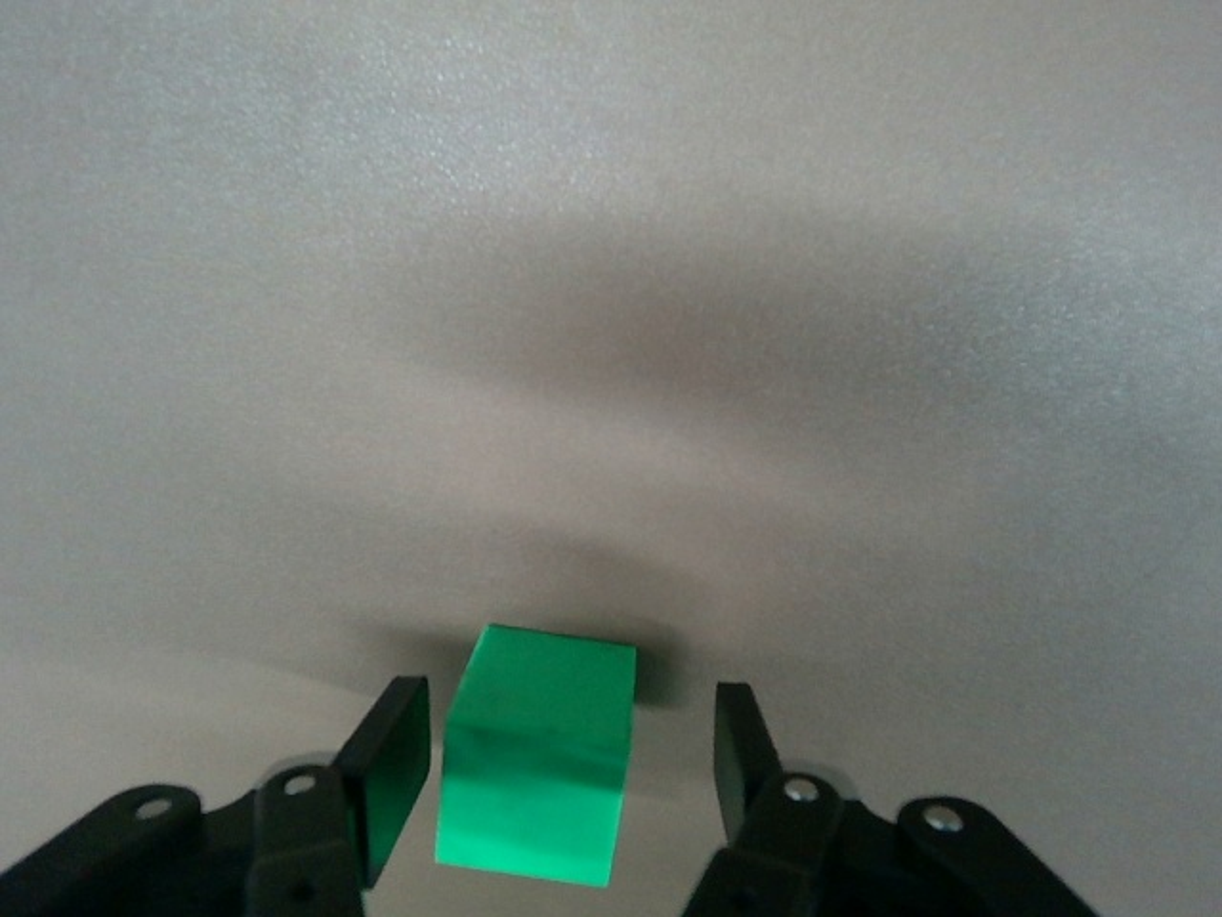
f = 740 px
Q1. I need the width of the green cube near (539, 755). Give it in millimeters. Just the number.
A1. 32

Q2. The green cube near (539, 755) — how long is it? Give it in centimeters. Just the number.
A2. 4.5

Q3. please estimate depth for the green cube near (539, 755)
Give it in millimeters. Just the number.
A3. 126

